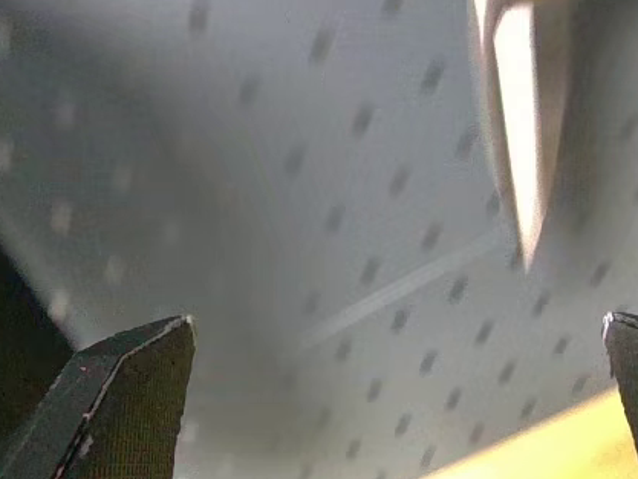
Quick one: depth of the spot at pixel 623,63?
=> 17.1 centimetres
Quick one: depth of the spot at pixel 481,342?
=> 22.2 centimetres
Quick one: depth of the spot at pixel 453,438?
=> 24.6 centimetres
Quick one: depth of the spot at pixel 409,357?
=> 22.3 centimetres
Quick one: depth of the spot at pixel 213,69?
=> 16.3 centimetres
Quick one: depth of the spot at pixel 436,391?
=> 23.3 centimetres
